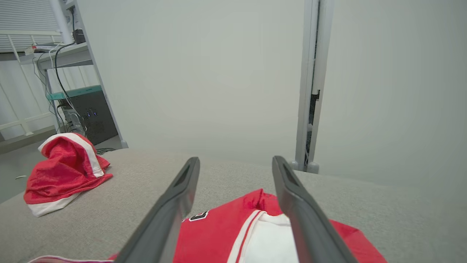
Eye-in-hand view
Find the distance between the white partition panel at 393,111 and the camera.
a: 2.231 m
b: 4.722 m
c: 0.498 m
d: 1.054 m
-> c
